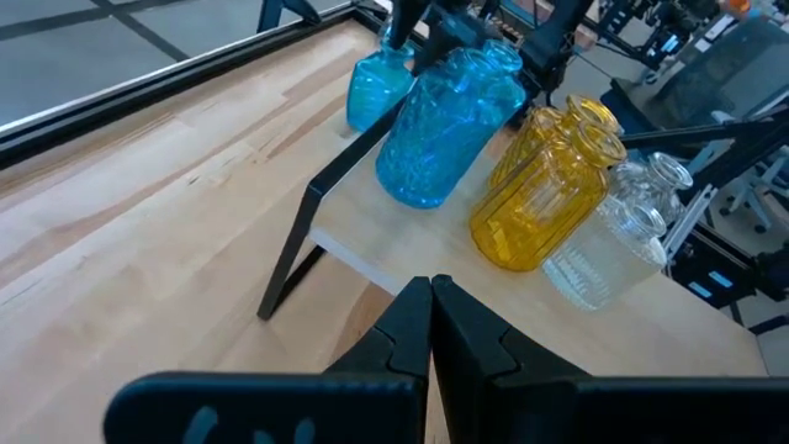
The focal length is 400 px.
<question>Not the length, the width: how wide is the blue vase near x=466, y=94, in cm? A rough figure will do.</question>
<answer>6 centimetres, roughly.</answer>
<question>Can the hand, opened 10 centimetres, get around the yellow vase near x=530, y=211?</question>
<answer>Yes</answer>
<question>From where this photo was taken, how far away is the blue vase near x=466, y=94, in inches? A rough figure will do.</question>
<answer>That's 10 inches.</answer>
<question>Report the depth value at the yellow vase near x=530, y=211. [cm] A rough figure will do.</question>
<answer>27 centimetres or so.</answer>
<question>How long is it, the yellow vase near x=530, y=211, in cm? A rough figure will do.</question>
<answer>11 centimetres.</answer>
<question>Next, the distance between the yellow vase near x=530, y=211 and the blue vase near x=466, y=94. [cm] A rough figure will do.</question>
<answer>I get 9 centimetres.</answer>
